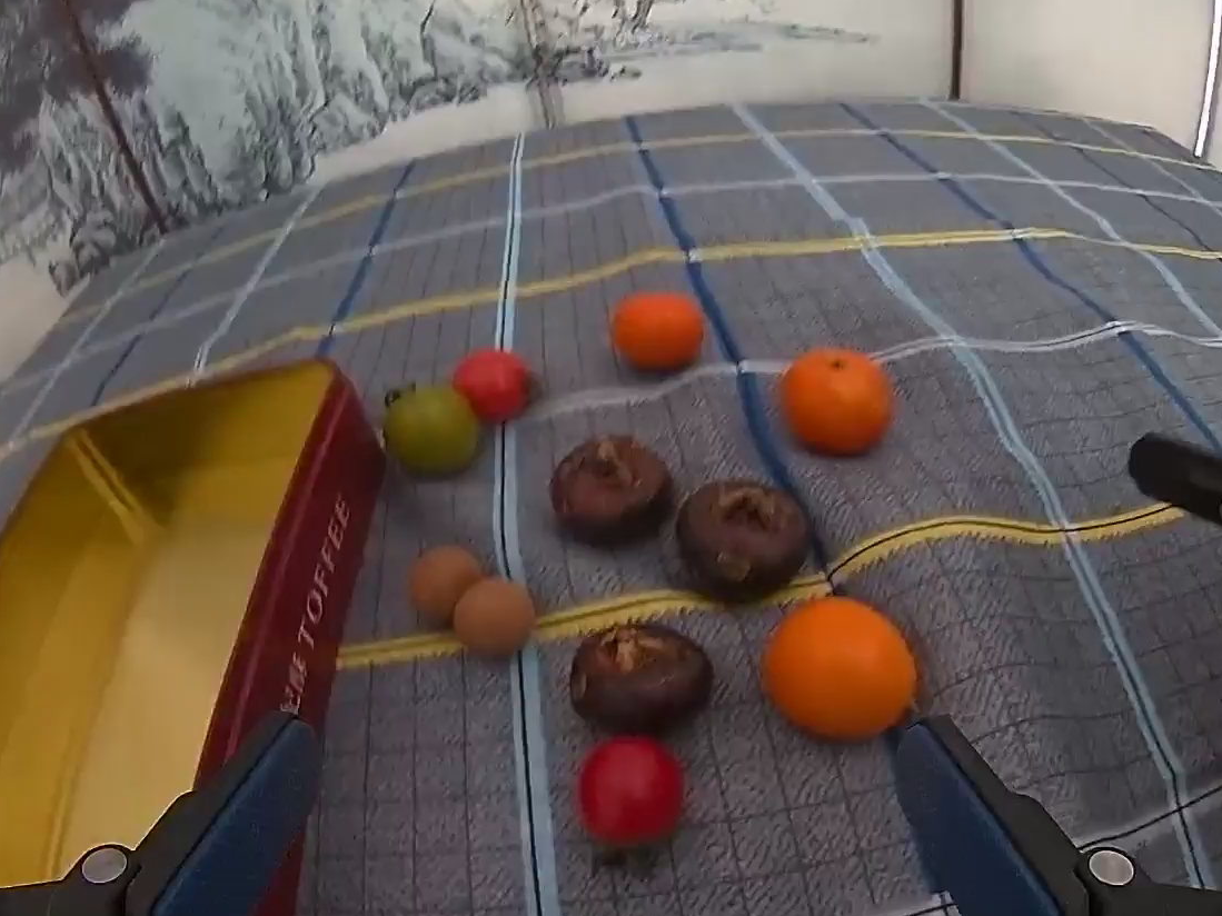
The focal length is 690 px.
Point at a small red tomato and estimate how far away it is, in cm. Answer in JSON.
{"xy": [631, 782], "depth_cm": 14.9}
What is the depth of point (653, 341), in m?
0.272
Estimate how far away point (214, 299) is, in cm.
43.6
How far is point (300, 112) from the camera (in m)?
0.610
